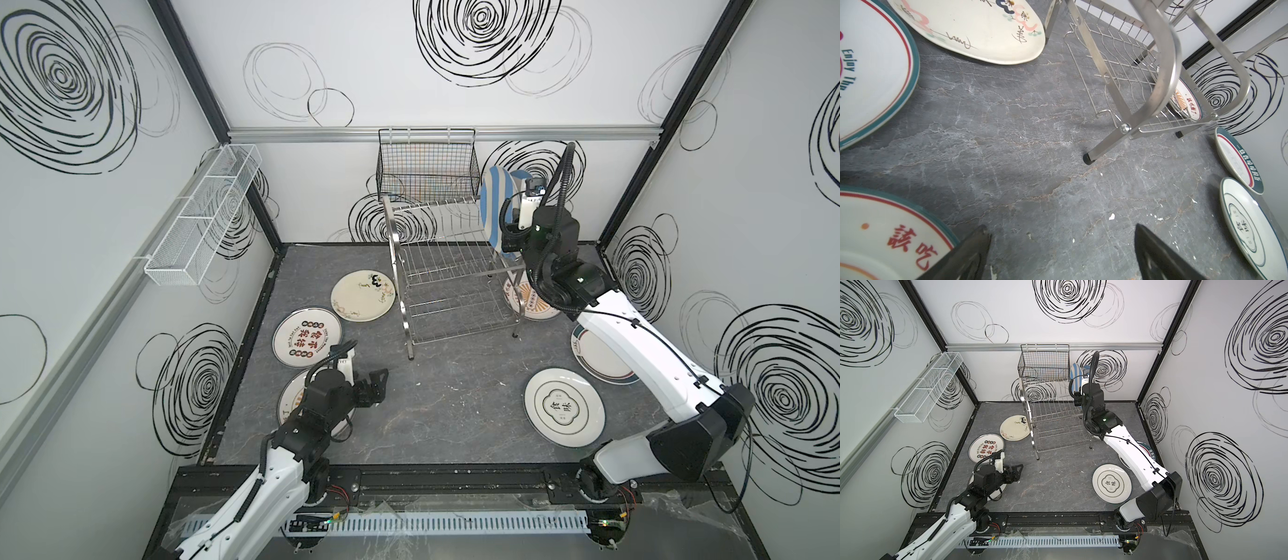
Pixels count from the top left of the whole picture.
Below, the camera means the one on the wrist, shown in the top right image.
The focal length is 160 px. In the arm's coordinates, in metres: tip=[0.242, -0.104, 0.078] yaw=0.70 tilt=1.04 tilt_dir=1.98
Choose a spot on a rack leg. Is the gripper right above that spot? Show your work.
Rack leg: at (1089, 160)
Going straight down, the gripper lands at: (1026, 234)
Gap right in the picture ≈ 0.078 m
Gap up in the picture ≈ 0.085 m
Picture right, in the arm's axes = (cos(yaw), sin(yaw)) = (cos(0.70), sin(0.70)) = (0.765, 0.644)
Picture up, in the arm's axes = (-sin(yaw), cos(yaw)) = (-0.644, 0.765)
Move = gap right × picture right + gap up × picture up = 0.078 × (0.765, 0.644) + 0.085 × (-0.644, 0.765) = (0.005, 0.115) m
Goal = tip + move = (0.242, -0.104) + (0.005, 0.115) = (0.247, 0.011) m
Length of the move = √(0.005² + 0.115²) = 0.115 m
Lined up (within 0.02 m)? 0.115 ≥ 0.02, so no
